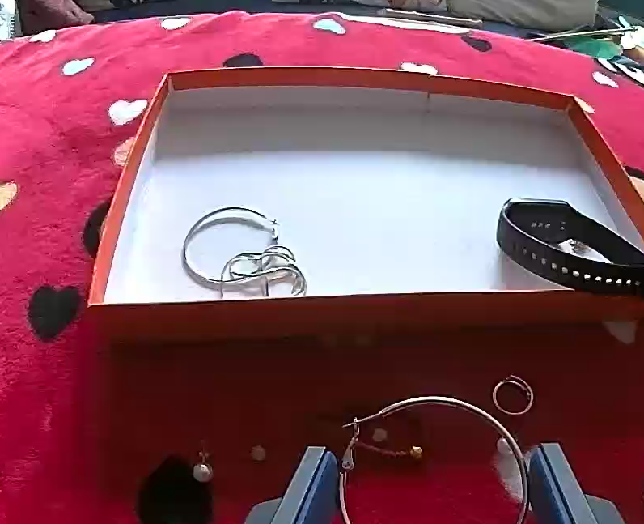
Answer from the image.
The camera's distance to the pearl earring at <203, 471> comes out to 0.177m.
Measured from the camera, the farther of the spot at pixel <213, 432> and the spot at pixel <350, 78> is the spot at pixel <350, 78>.
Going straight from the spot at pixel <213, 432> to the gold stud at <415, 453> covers 0.081m.
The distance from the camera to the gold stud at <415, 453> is 0.182m.
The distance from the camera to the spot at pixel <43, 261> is 0.244m.
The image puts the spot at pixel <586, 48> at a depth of 1.313m.
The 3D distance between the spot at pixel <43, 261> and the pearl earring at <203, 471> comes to 0.151m.
